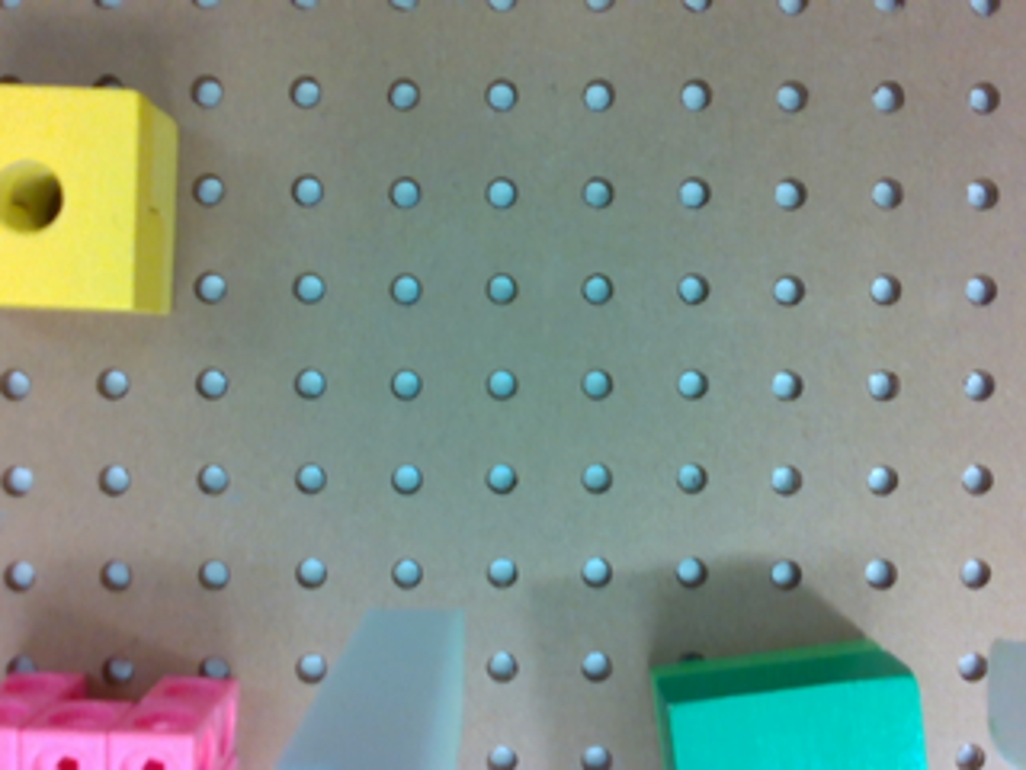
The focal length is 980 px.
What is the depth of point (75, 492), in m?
0.260
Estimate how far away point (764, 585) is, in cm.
26.4
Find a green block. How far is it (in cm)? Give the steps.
Position in the image: (793, 713)
Endpoints: (658, 705), (921, 705)
Size in the image = 921 − 658 = 263 px
Actual size ≈ 6.2 cm
Depth = focal length × actual size / size in the image = 980 × 6.2 / 263 = 23.1 cm
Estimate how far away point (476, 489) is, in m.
0.262
